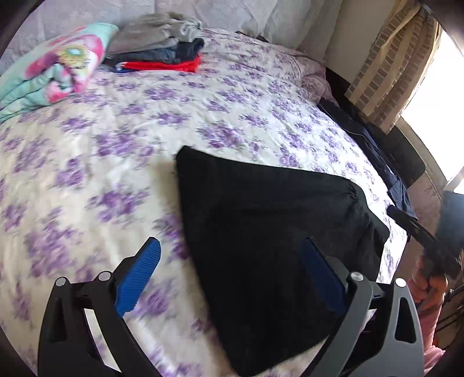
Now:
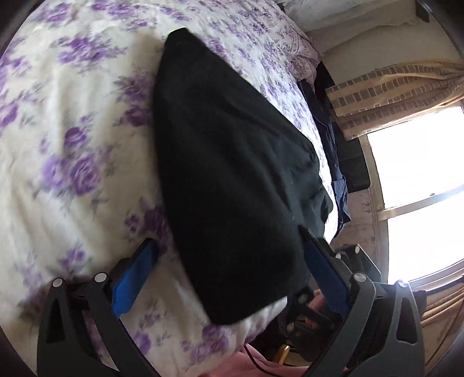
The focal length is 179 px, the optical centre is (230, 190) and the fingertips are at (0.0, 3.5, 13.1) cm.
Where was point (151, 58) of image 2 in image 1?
[172, 188]
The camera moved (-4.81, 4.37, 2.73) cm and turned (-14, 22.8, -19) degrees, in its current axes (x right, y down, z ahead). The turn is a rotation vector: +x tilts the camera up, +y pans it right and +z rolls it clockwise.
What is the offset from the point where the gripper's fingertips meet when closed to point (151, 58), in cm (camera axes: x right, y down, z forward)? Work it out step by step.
Match in image 1: (172, 188)
Lens distortion: too large to triangulate
Estimated depth ≈ 11.7 cm
Right of the camera ≈ -7.2 cm
Down from the camera ≈ -12.1 cm
From the fingertips = (right, down, depth) − fingertips = (-7.2, -12.1, 11.7) − (0.0, 3.5, 13.1) = (-7.2, -15.6, -1.4) cm
Would closing now pinch that exact spot? no
